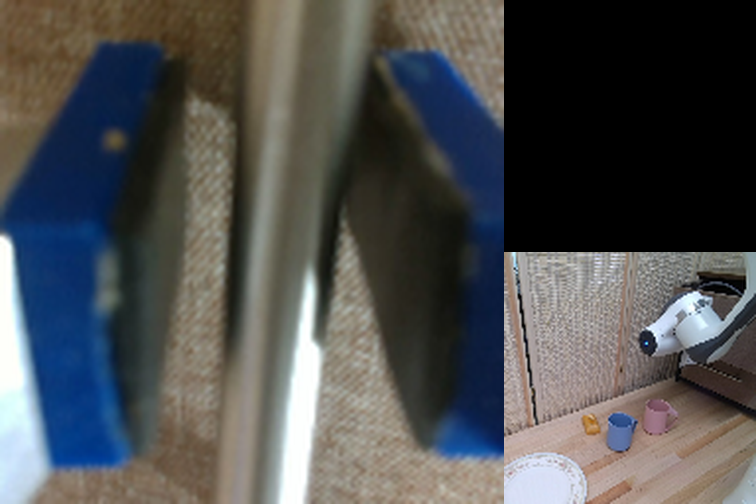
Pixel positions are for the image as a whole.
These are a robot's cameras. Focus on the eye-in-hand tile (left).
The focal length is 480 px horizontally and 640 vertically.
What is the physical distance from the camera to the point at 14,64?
241mm

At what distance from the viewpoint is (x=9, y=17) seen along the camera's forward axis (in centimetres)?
23.3
